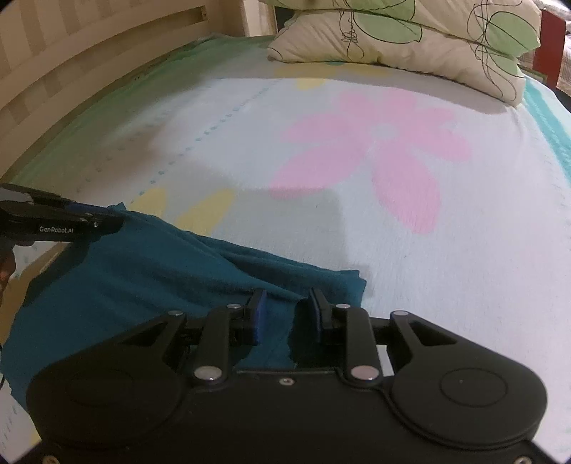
### how much behind the point at (182, 326) is the point at (465, 110)
Reply in plain English.
24.0 centimeters behind.

### depth of the point at (164, 193)
Reply in plain English.
The point at (164, 193) sits about 26.8 centimeters away.

### Depth reading at the point at (472, 47)? Reply in plain English.
That's 28.9 centimeters.

### Check whether the point at (330, 261) lies at a greater depth than the point at (256, 178). Return a boolean.
False

### How far from the camera would you say the point at (211, 41) is? Reply in plain English.
Depth: 79.8 centimeters.

